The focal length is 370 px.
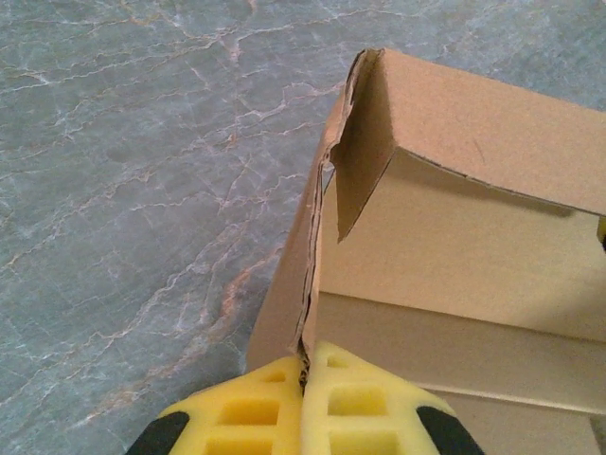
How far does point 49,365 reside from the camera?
19.0 centimetres

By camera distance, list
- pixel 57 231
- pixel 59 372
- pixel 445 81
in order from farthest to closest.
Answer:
pixel 57 231
pixel 59 372
pixel 445 81

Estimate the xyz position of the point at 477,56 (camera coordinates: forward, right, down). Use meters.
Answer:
(0.402, 0.195, -0.187)

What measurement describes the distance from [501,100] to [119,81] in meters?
0.246

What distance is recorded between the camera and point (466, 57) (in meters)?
0.395

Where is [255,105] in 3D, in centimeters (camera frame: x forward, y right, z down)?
(28.8, -3.3, -9.5)

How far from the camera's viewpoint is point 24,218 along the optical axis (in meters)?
0.211

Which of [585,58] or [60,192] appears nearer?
[60,192]

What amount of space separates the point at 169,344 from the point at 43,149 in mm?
144

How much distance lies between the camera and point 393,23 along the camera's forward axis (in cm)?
37.8

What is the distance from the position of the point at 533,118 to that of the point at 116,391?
0.223m

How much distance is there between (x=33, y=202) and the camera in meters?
0.215

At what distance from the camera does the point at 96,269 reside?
213 mm

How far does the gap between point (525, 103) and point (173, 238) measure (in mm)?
195

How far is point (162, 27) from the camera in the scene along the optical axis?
28.8cm

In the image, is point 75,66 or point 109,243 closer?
point 109,243

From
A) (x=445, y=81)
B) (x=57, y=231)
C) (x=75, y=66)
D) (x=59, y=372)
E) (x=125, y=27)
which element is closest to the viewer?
(x=445, y=81)

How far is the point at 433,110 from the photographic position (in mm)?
107

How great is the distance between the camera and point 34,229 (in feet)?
0.690

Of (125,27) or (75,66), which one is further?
(125,27)

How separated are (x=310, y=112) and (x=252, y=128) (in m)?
0.053

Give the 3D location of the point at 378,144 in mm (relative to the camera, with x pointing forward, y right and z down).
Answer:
(105, 22, -24)

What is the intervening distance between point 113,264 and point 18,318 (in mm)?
52
